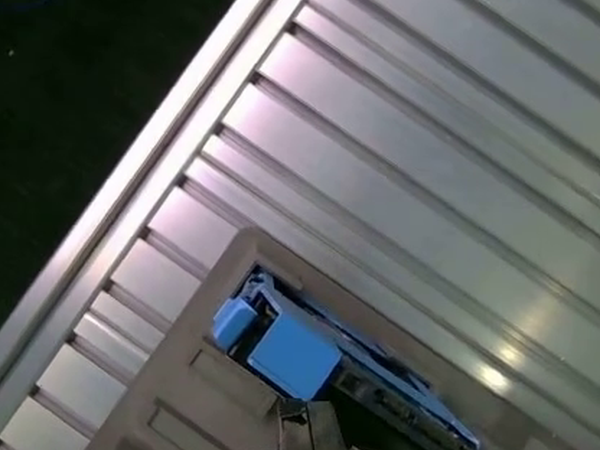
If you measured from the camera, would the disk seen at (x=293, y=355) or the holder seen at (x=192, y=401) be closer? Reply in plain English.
Going with the disk.
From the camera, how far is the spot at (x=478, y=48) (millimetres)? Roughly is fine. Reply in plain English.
That's 361mm.
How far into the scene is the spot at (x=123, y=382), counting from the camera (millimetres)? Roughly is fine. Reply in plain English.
About 354mm.
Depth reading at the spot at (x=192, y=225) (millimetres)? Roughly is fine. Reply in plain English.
354mm, roughly.
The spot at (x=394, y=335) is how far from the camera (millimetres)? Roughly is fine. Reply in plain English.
Roughly 356mm.
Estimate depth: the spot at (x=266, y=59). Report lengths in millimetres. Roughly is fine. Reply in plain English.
Roughly 355mm from the viewpoint.
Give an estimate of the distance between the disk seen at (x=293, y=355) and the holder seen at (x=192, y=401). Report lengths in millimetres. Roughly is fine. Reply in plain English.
Just about 171mm.
